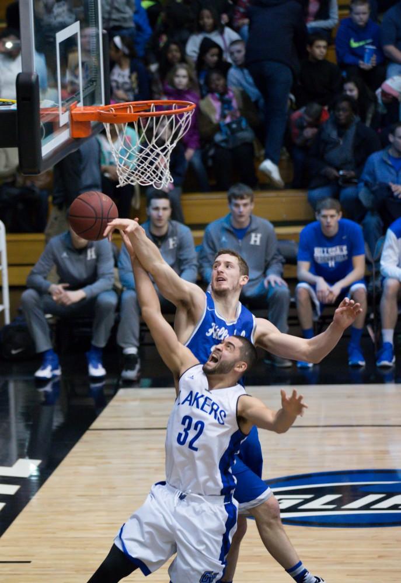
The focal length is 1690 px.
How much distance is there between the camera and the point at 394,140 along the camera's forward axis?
16.1 metres

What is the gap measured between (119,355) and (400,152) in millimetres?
3466

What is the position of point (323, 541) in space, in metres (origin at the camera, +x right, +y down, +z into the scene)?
(0.64, 1.31, 8.86)

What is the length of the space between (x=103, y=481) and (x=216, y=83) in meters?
8.27

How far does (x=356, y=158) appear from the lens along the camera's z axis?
17.2 meters

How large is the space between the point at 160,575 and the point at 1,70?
23.0ft

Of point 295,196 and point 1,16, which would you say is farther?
point 1,16

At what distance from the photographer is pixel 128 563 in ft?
21.8

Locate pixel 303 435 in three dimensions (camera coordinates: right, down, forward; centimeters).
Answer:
(73, 102, 1197)

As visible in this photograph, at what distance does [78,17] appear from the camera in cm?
965

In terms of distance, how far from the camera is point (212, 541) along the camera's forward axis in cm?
664

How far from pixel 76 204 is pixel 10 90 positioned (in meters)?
5.70

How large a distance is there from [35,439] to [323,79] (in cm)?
770

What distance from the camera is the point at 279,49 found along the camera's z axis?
17.7 m

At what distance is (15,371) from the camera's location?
50.3ft

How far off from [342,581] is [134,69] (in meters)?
11.2

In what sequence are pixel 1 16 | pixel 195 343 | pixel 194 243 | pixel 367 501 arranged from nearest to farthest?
pixel 195 343
pixel 367 501
pixel 194 243
pixel 1 16

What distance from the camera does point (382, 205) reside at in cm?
1612

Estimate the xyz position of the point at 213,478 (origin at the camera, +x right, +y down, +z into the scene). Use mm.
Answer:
(54, 752, 6784)

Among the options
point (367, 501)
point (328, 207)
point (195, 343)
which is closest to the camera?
point (195, 343)

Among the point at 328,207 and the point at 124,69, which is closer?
the point at 328,207

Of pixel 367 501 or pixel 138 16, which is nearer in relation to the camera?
pixel 367 501

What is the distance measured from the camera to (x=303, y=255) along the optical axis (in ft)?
49.7
